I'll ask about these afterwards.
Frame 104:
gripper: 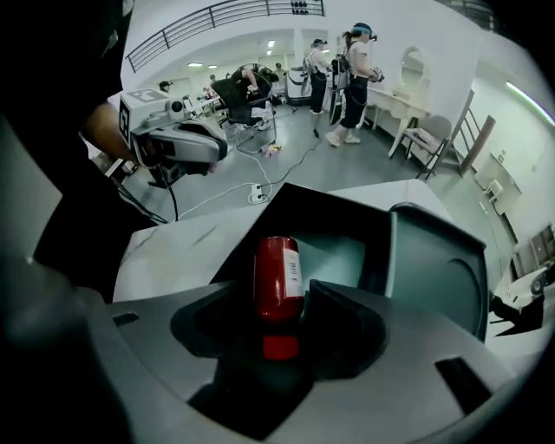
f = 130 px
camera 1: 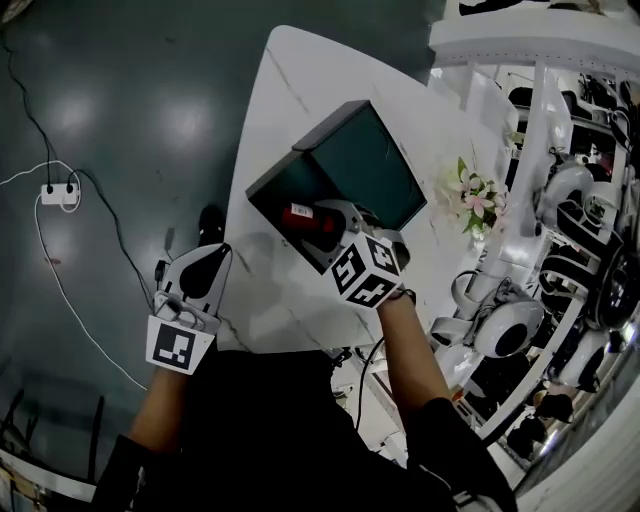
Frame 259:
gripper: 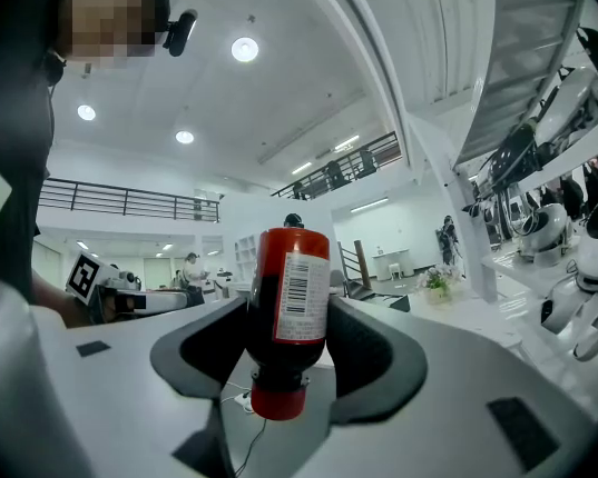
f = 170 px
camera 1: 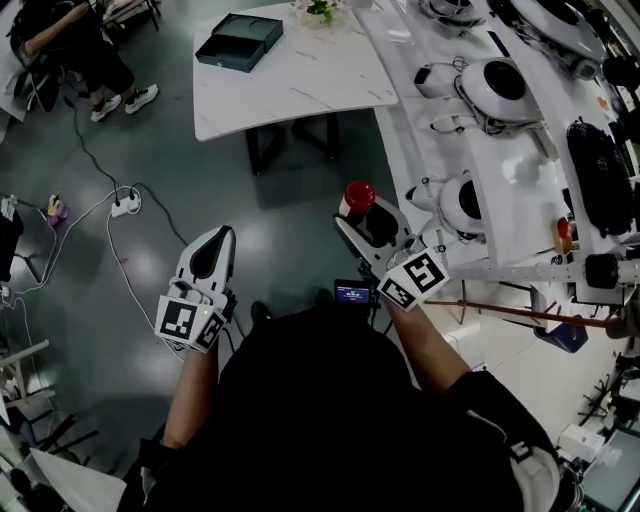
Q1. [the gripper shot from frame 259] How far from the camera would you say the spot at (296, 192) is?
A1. ~5.60 meters.

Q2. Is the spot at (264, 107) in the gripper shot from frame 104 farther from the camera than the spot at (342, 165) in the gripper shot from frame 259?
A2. Nope.

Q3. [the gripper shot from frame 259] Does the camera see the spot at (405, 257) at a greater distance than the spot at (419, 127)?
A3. Yep.

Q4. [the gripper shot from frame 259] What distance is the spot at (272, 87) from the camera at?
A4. ~3.57 meters.

